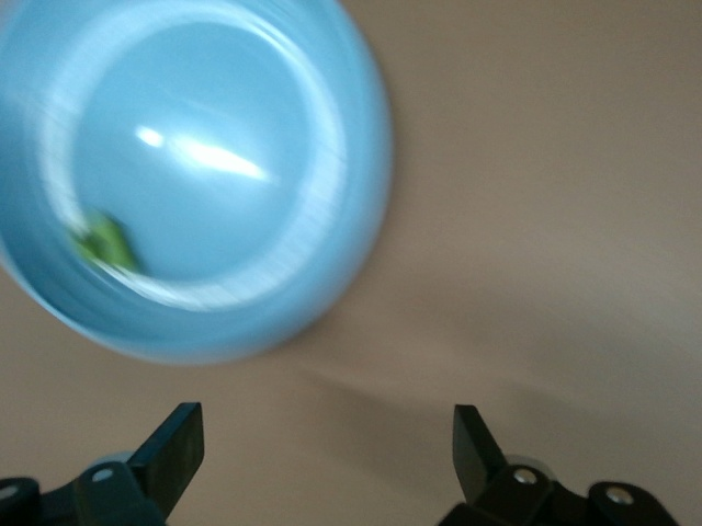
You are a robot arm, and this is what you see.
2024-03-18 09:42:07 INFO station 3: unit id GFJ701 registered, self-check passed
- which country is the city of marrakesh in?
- morocco
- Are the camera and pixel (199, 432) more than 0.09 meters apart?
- yes
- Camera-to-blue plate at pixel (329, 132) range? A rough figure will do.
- Depth: 0.20 meters.
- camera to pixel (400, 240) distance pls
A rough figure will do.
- Its depth is about 0.21 meters.
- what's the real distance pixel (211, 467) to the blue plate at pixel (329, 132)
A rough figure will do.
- Somewhere around 0.19 meters.
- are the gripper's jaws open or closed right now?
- the gripper is open, with its two fingers well apart.
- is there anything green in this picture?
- yes, there's a small green thing in the blue dish.
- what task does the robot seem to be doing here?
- moving a small item into or out of a dish
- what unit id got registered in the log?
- GFJ701
